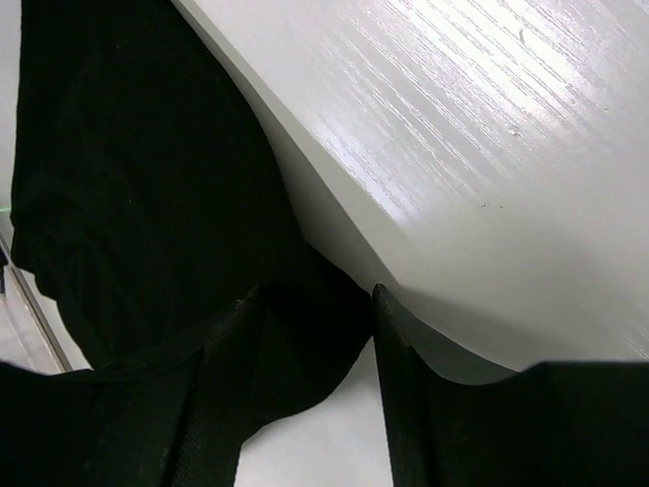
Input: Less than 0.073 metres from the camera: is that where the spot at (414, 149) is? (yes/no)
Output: No
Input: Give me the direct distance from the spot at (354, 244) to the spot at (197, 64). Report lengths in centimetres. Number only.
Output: 11
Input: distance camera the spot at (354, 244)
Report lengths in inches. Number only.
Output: 6
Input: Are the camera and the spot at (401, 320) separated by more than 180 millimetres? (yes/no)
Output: No
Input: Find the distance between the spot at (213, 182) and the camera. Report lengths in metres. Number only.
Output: 0.19
